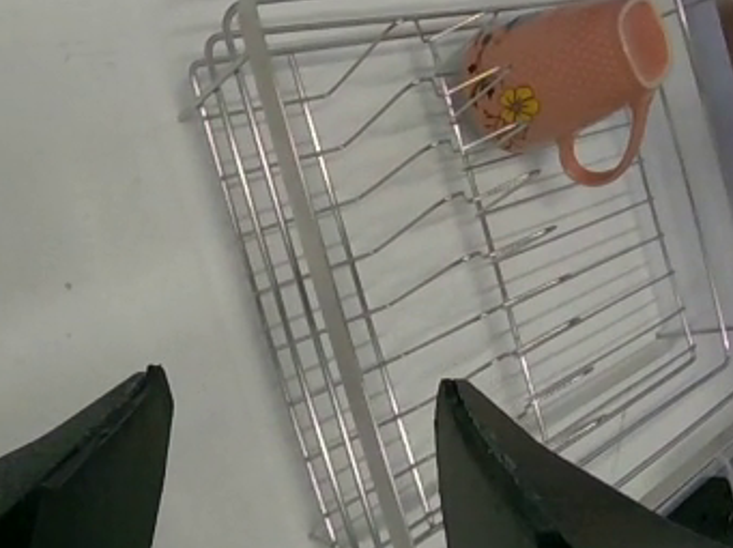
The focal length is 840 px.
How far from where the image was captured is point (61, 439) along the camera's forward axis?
10.7cm

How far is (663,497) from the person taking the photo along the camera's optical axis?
0.65m

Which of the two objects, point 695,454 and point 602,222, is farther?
point 695,454

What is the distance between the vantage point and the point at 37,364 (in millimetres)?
373

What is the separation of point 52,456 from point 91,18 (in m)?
0.36

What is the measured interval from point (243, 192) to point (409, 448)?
7.18 inches

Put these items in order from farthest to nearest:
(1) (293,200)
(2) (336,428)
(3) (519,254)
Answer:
1. (3) (519,254)
2. (2) (336,428)
3. (1) (293,200)

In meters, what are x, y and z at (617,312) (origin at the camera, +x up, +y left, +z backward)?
(-0.030, -0.191, -0.648)

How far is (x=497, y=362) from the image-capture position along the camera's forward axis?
1.831 ft

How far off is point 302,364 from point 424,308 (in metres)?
0.10

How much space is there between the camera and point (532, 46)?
48.3 centimetres

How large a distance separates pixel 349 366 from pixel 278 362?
3.85 inches

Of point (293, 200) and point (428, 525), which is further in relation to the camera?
point (428, 525)

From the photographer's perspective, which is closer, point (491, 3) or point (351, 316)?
point (351, 316)

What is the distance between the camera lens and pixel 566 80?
1.568 ft

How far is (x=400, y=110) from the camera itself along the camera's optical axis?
1.745 feet

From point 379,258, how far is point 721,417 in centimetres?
39.0

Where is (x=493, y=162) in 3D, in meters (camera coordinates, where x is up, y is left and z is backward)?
(0.075, -0.085, -0.572)

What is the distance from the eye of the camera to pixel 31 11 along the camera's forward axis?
39.2 cm

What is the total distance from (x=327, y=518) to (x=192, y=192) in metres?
0.19

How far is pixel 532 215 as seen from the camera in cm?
59.7

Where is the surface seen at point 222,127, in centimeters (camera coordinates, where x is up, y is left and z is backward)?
(7.8, 7.7, -45.1)

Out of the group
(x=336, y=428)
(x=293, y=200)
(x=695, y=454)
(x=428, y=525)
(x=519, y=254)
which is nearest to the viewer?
(x=293, y=200)
